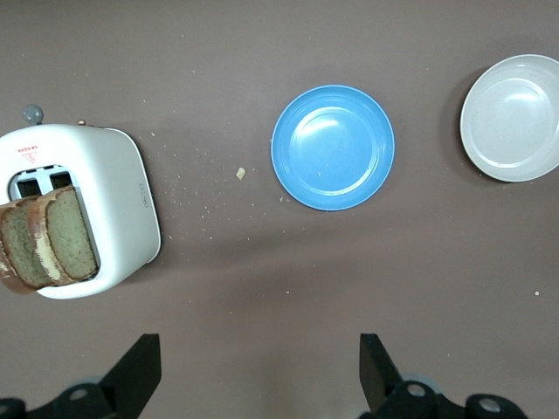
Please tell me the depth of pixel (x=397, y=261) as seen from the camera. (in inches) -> 23.6in
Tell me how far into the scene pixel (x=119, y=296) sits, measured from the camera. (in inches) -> 23.7in
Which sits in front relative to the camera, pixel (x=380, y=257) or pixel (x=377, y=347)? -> pixel (x=377, y=347)
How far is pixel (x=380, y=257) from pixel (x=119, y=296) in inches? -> 18.5in
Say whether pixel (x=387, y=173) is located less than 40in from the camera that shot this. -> yes
